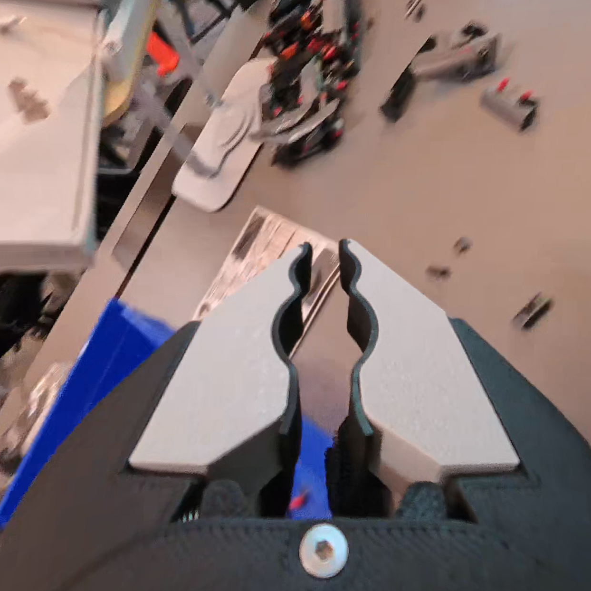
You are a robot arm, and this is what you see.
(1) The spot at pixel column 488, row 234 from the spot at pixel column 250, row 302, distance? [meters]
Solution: 0.208 meters
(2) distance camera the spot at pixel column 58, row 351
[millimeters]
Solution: 665 millimeters
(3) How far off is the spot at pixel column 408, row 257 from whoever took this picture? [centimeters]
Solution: 28.3 centimeters
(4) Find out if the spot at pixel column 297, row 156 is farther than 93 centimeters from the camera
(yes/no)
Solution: no
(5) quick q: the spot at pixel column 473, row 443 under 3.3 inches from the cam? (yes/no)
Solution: yes
